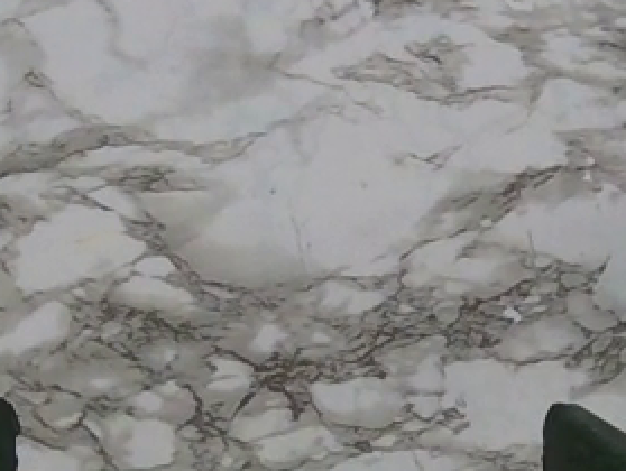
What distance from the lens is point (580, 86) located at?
46.0 centimetres

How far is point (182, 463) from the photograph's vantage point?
359 mm

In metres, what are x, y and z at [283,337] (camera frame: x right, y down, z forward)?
(-0.013, 0.045, 0.387)

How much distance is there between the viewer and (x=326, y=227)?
413 mm

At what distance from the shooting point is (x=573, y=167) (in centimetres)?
43.7

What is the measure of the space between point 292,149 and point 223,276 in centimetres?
7.5

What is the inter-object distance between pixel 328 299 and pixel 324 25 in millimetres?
153

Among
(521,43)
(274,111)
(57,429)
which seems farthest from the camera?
(521,43)

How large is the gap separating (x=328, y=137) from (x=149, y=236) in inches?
3.94

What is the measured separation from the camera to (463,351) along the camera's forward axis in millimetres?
390

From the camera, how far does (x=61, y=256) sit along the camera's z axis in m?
0.40

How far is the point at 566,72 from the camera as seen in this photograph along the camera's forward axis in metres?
0.46

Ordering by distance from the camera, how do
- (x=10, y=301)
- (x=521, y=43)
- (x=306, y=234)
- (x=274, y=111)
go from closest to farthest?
(x=10, y=301)
(x=306, y=234)
(x=274, y=111)
(x=521, y=43)

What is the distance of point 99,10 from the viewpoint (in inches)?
18.14

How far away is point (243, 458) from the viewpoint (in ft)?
1.19

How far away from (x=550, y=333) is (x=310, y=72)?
0.575ft

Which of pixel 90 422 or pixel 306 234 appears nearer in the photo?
pixel 90 422

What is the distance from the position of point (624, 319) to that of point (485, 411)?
8.2 cm

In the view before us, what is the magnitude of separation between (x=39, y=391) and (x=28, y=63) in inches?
6.66

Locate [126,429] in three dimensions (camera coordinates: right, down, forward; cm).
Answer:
(-7.8, 8.2, 36.4)

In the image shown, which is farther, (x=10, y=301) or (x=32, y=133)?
(x=32, y=133)

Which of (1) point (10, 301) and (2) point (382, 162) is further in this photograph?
(2) point (382, 162)

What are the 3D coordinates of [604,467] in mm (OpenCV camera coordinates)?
(40, 31, 116)
